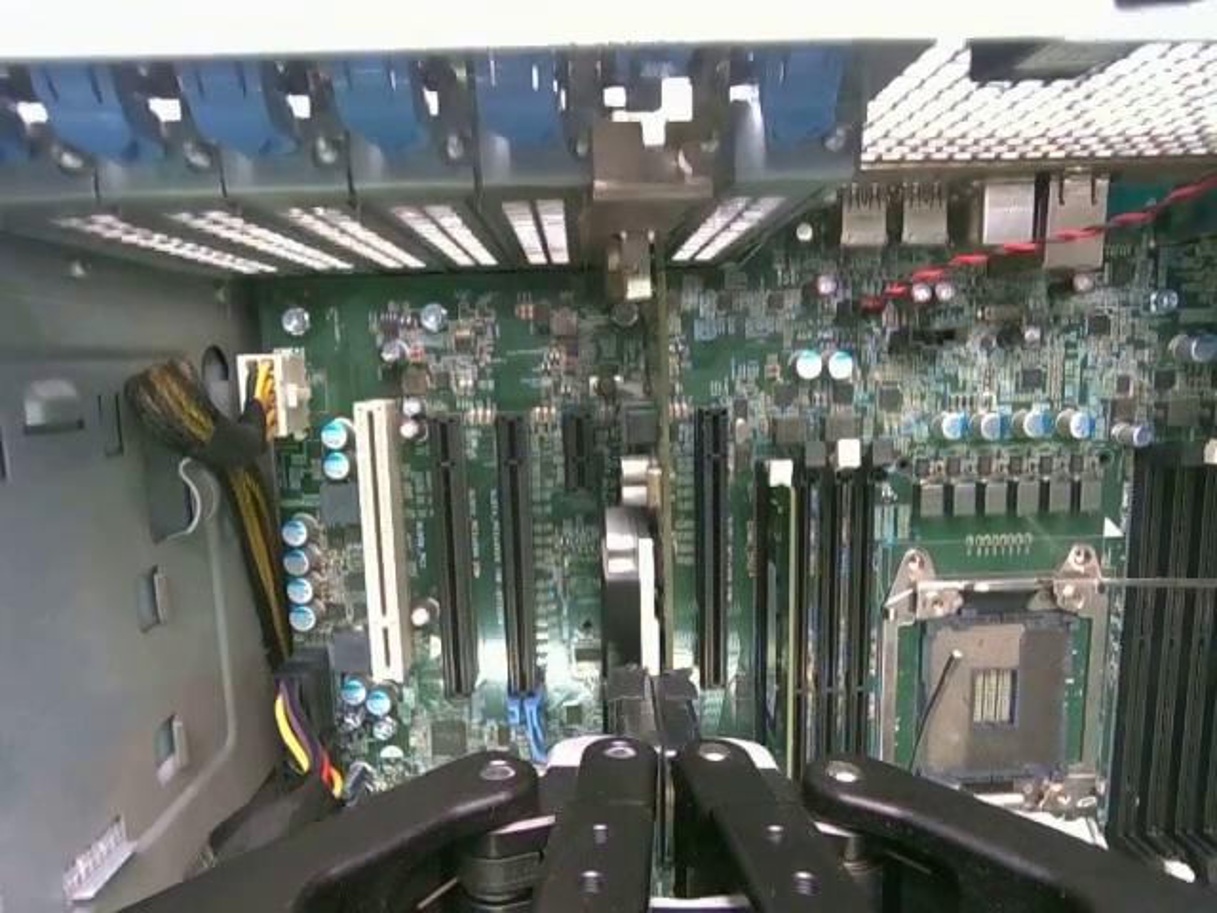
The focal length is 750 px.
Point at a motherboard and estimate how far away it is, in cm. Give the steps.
Pixel: (809, 485)
Edges: (278, 479), (1129, 513)
Size in pixels = sqrt((1129 - 278)^2 + (513 - 479)^2) = 852 px
Physical size ≈ 27.7 cm
Depth = focal length * physical size / size in pixels = 750 * 27.7 / 852 = 24.4 cm
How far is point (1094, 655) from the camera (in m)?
0.25
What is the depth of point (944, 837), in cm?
8.9
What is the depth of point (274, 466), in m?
0.23
